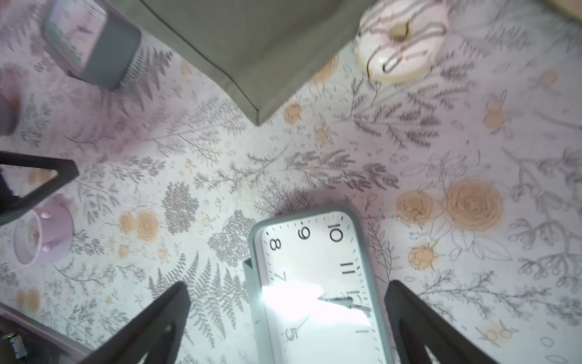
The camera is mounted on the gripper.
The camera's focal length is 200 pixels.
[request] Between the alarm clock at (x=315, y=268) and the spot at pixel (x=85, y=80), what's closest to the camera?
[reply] the alarm clock at (x=315, y=268)
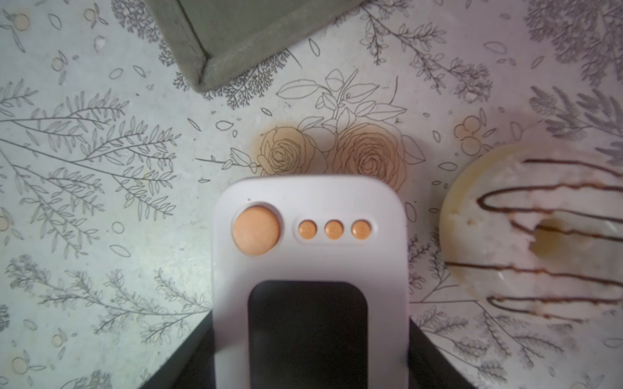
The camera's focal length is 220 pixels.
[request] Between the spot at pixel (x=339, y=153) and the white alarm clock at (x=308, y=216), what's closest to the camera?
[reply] the white alarm clock at (x=308, y=216)
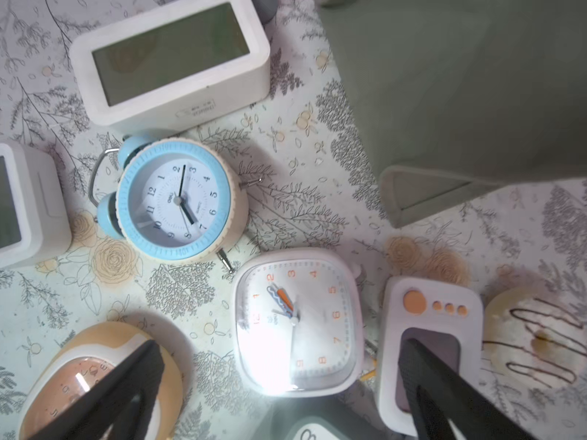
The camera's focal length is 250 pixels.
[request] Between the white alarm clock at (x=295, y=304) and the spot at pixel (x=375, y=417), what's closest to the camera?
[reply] the white alarm clock at (x=295, y=304)
